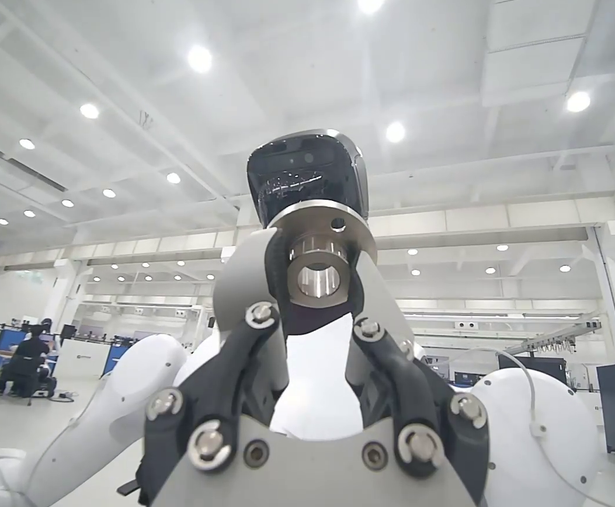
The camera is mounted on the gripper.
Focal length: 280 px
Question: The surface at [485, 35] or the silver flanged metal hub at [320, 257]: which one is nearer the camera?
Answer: The silver flanged metal hub at [320, 257]

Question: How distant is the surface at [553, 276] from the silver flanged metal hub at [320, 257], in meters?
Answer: 8.521 meters

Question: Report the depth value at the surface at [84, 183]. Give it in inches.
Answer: 236.8 inches

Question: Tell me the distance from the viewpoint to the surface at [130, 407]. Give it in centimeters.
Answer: 37.5 centimeters

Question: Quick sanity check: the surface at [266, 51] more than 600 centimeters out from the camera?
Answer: No

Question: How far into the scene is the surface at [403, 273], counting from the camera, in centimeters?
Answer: 755.7 centimeters

